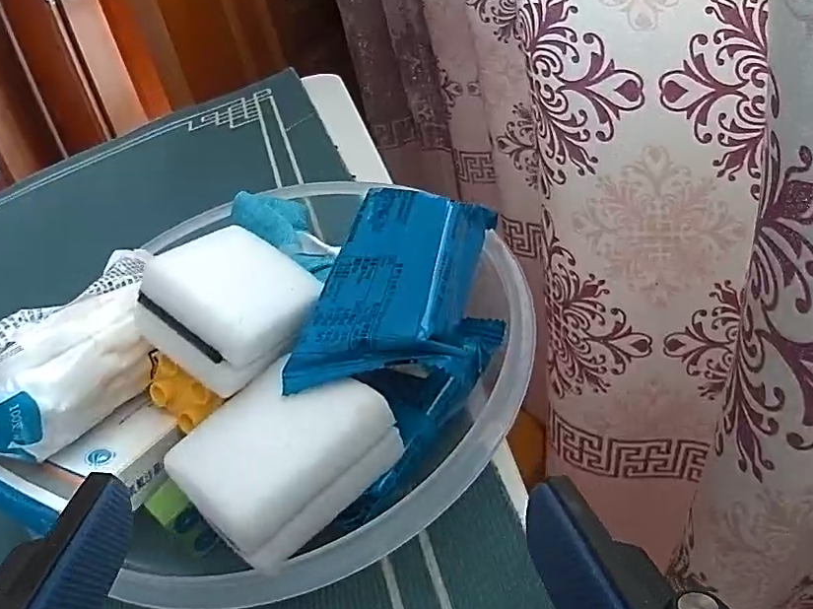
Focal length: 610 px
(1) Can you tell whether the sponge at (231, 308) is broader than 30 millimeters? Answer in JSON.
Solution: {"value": true}
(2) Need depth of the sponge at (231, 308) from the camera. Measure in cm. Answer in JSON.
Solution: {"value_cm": 18.5}
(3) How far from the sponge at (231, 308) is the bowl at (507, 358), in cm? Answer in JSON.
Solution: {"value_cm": 9.2}
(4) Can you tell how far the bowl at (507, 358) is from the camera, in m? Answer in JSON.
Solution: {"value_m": 0.197}
